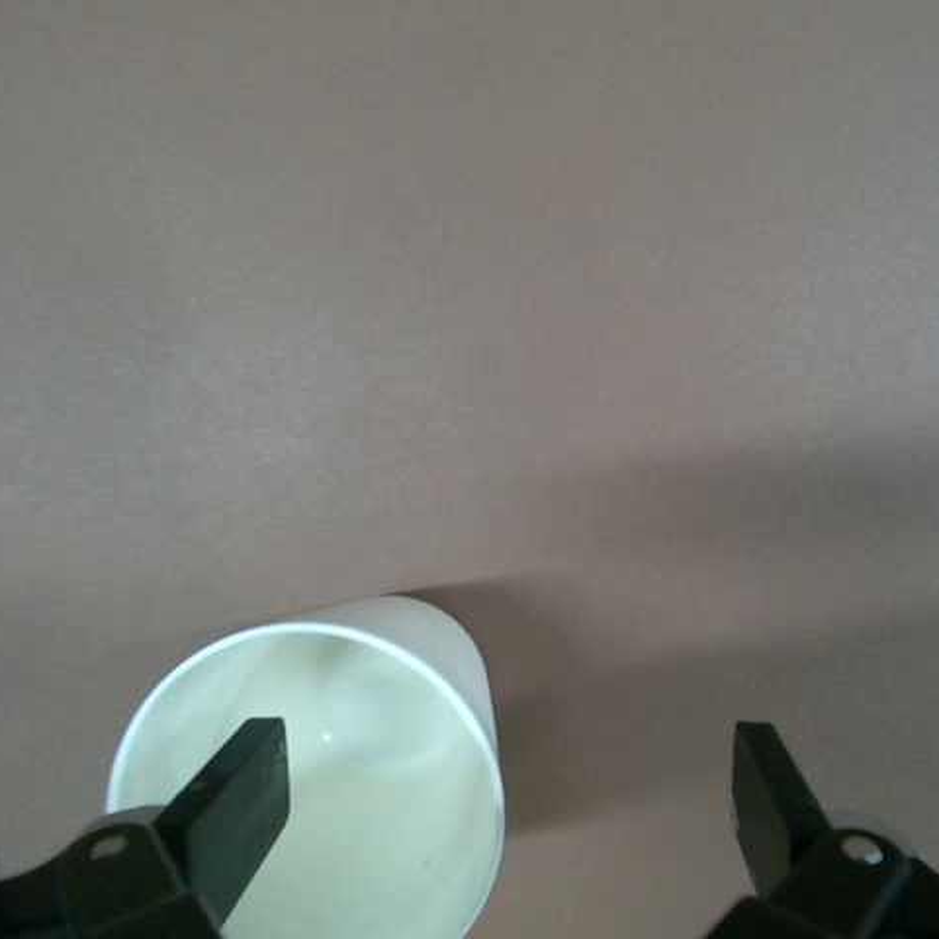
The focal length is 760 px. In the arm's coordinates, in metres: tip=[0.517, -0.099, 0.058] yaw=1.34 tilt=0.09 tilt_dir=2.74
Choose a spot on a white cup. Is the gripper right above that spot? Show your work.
White cup: pixel (388, 849)
Going straight down, the gripper lands at: (510, 764)
Gap right in the picture: about -0.033 m
Gap up in the picture: about -0.031 m
Picture right, in the arm's axes = (cos(yaw), sin(yaw)) = (cos(1.34), sin(1.34)) = (0.229, 0.973)
Picture up, in the arm's axes = (-sin(yaw), cos(yaw)) = (-0.973, 0.229)
Move = gap right * picture right + gap up * picture up = -0.033 * (0.229, 0.973) + (-0.031) * (-0.973, 0.229) = (0.023, -0.039) m
Goal = tip + move = (0.517, -0.099) + (0.023, -0.039) = (0.540, -0.138) m
Distance to move = sqrt(0.023^2 + (-0.039)^2) = 0.045 m
Lined up (within 0.02 m)? 0.045 >= 0.02, so no
